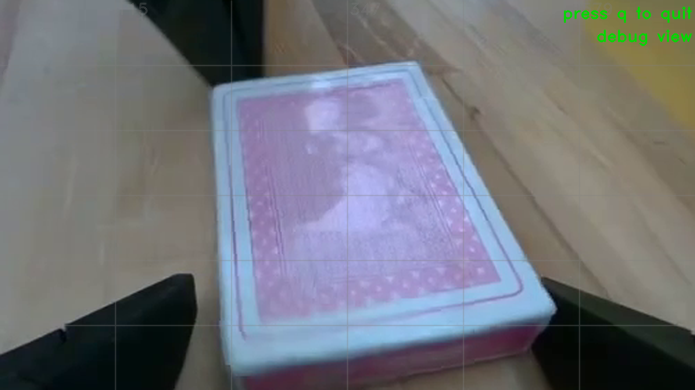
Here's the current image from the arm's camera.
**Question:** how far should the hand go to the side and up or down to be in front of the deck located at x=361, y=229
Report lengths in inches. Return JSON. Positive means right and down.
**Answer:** {"right_in": -0.1, "down_in": -0.7}

